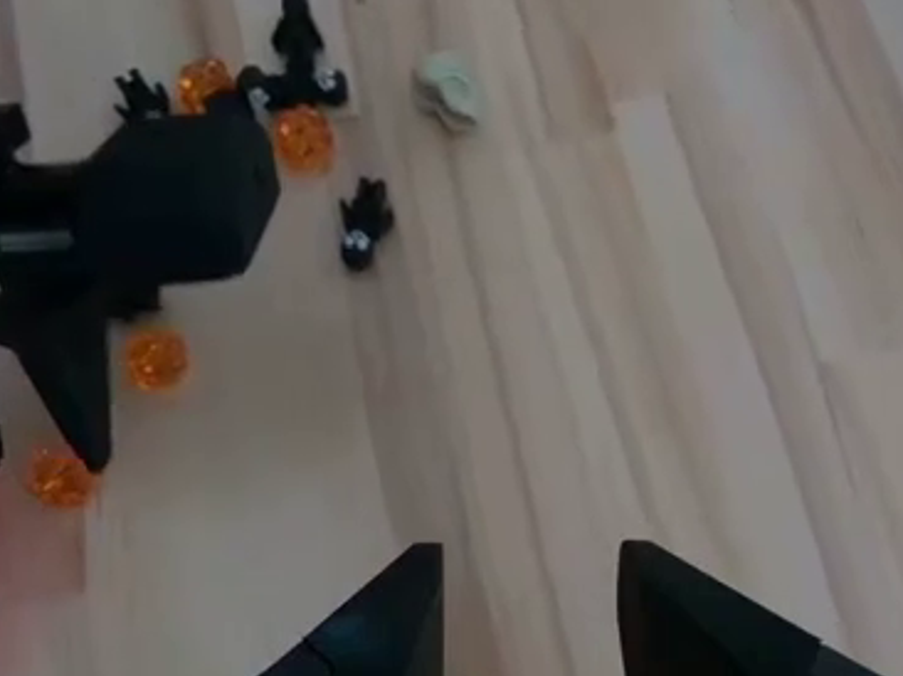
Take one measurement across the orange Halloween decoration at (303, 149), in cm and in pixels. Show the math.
Physical size ≈ 2.6 cm
Opposite edges: (303, 107), (303, 173)
Size in the image = 173 - 107 = 66 px
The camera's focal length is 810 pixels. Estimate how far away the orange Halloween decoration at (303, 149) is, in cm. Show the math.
Distance from the camera = focal length × physical size / size in the image = 810 × 2.6 / 66 = 31.9 cm
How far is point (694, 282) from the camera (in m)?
0.308
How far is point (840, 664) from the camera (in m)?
0.072
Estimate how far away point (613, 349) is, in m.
0.303
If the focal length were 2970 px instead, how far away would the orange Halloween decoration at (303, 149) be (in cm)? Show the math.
Distance from the camera = focal length × physical size / size in the image = 2970 × 2.6 / 66 = 117.0 cm
